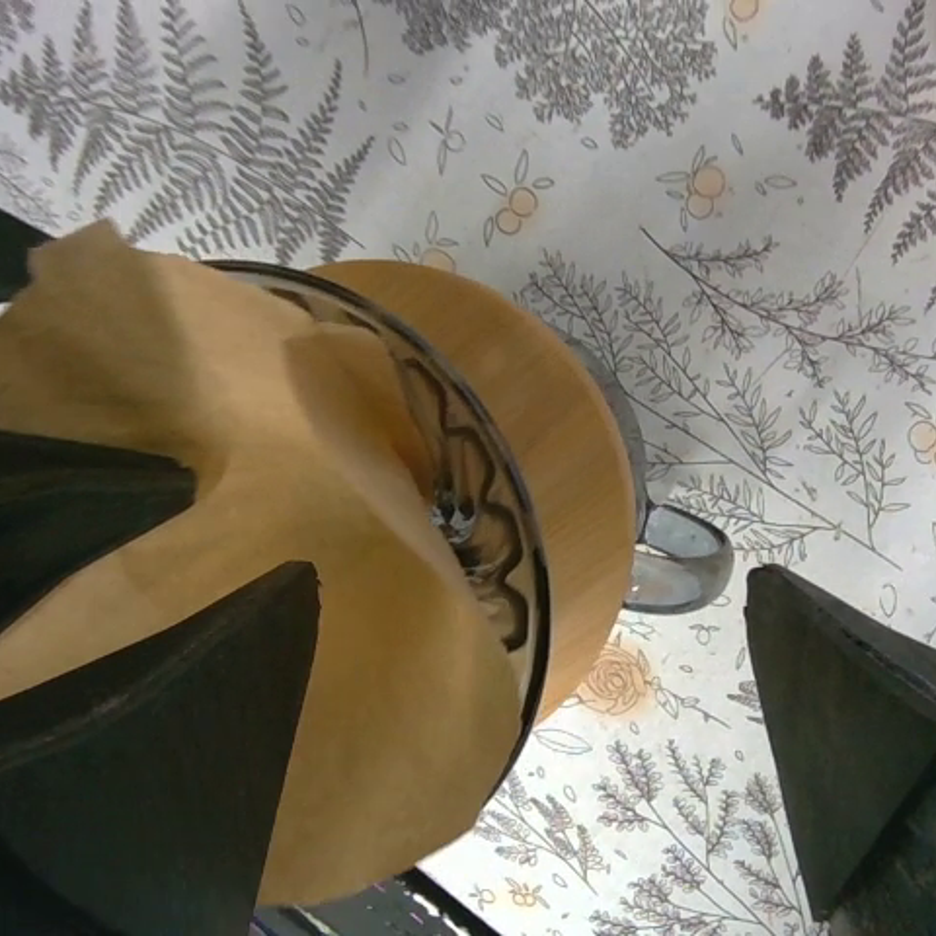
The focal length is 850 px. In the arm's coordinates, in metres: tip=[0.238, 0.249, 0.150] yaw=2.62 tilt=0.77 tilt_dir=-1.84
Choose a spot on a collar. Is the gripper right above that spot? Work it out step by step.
Collar: pixel (587, 488)
Going straight down, the gripper lands at: (529, 581)
Offset right in the picture ≈ 0.004 m
Offset up in the picture ≈ 0.011 m
Picture right, in the arm's axes = (cos(yaw), sin(yaw)) = (cos(2.62), sin(2.62)) = (-0.867, 0.498)
Picture up, in the arm's axes = (-sin(yaw), cos(yaw)) = (-0.498, -0.867)
Move = offset right × picture right + offset up × picture up = 0.004 × (-0.867, 0.498) + 0.011 × (-0.498, -0.867) = (-0.009, -0.008) m
Goal = tip + move = (0.238, 0.249) + (-0.009, -0.008) = (0.229, 0.241) m
Length of the move = √((-0.009)² + (-0.008)²) = 0.012 m
Lined up (within 0.02 m)? 0.012 < 0.02, so yes
